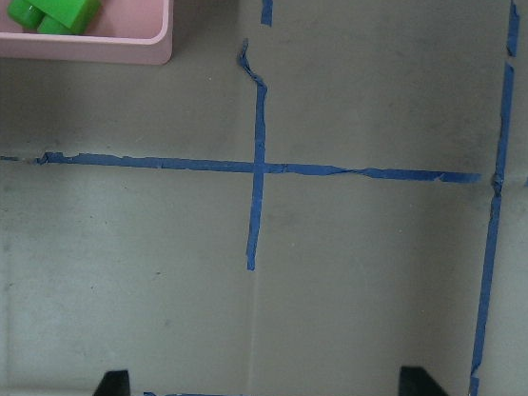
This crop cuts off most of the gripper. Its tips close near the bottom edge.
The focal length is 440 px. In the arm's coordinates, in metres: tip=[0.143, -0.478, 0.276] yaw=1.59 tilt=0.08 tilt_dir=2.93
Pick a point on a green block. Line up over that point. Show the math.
Green block: pixel (50, 7)
Going straight down, the gripper lands at: (237, 266)
Error right in the picture ≈ -0.156 m
Error up in the picture ≈ 0.237 m
Picture right, in the arm's axes = (cos(yaw), sin(yaw)) = (cos(1.59), sin(1.59)) = (-0.019, 1.000)
Picture up, in the arm's axes = (-sin(yaw), cos(yaw)) = (-1.000, -0.019)
Move = error right × picture right + error up × picture up = -0.156 × (-0.019, 1.000) + 0.237 × (-1.000, -0.019) = (-0.234, -0.161) m
New position = tip + move = (0.143, -0.478) + (-0.234, -0.161) = (-0.091, -0.639) m
Length of the move = √((-0.234)² + (-0.161)²) = 0.284 m
Already lined up (within 0.02 m)? 0.284 ≥ 0.02, so no
